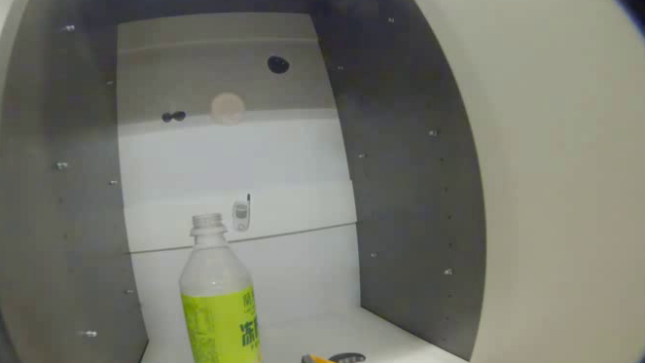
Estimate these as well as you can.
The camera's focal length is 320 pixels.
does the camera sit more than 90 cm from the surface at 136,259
No
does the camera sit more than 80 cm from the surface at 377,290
No
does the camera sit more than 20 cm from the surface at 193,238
Yes
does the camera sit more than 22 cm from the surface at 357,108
Yes
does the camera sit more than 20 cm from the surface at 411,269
Yes
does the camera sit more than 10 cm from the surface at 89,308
Yes
